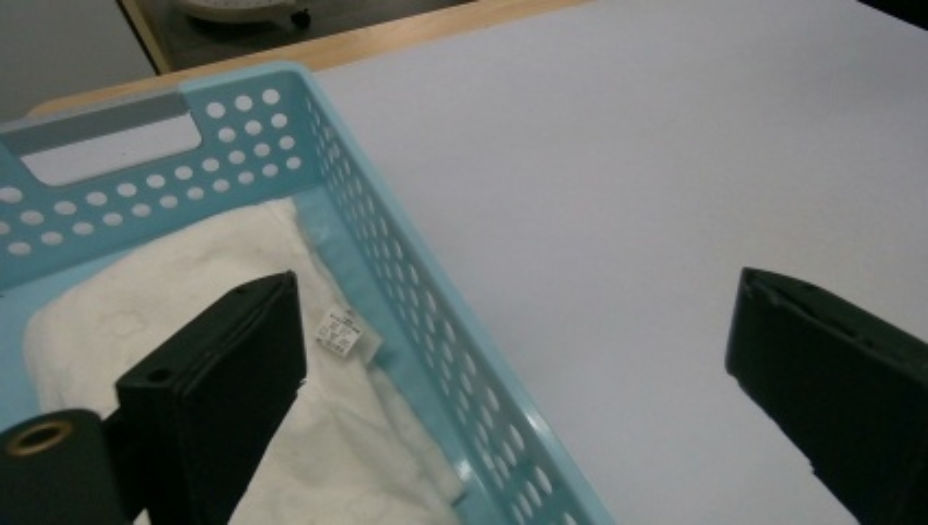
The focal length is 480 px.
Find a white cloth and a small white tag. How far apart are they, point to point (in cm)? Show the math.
White cloth: pixel (355, 469), depth: about 19.1 cm
Small white tag: pixel (340, 333), depth: about 21.5 cm
Offset across the image: about 5.3 cm
Depth offset = 21.5 - 19.1 = 2.4 cm
Straight-line distance = sqrt(offset across the image^2 + depth offset^2) = sqrt(5.3^2 + 2.4^2) = 5.8 cm
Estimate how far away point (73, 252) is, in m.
0.269
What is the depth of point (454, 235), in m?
0.297
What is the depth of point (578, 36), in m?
0.456
